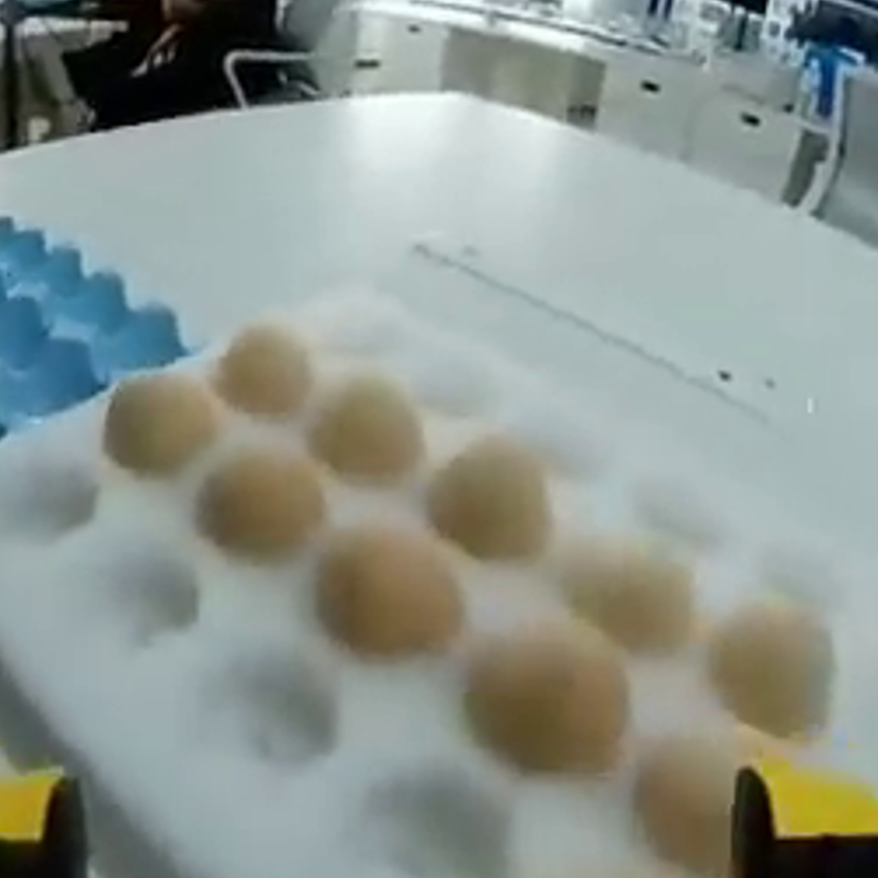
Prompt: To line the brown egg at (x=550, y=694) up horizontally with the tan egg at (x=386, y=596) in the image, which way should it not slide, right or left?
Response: Right

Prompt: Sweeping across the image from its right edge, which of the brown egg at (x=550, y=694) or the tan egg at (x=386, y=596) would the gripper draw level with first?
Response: The brown egg

